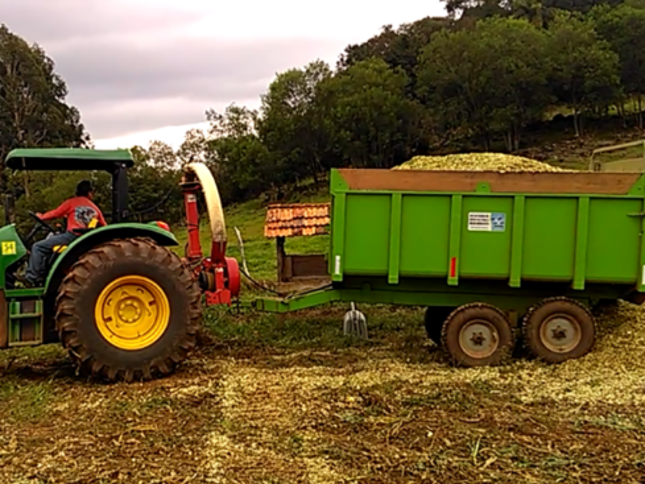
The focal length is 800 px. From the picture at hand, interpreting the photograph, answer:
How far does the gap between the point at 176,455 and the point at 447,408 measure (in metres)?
2.16

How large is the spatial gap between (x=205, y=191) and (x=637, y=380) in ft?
13.6

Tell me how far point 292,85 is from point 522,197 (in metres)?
38.7

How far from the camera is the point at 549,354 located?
7.81m

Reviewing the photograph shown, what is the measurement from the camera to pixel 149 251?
23.3ft

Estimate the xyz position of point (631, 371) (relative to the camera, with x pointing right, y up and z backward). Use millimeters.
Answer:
(2723, -1148, -7366)

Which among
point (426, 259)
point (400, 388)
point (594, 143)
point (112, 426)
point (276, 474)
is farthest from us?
point (594, 143)

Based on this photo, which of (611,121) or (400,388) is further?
(611,121)

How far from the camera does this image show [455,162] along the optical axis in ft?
39.1

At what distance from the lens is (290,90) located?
45.5 m

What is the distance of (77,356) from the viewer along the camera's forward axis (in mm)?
6788

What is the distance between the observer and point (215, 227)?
24.8 feet

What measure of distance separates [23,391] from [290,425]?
8.65ft

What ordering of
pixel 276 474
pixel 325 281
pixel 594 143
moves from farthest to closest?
pixel 594 143, pixel 325 281, pixel 276 474

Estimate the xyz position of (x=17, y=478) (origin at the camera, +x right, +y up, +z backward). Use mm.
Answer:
(-1776, -1379, -4537)

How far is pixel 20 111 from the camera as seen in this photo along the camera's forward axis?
3881 centimetres

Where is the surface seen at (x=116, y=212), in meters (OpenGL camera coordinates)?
(-1.99, 0.28, -7.64)

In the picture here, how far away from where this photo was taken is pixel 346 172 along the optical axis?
8.04 m

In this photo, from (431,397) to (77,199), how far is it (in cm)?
371

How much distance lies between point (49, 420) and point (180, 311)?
1.66 meters

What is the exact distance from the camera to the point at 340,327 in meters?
9.88

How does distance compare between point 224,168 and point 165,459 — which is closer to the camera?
point 165,459
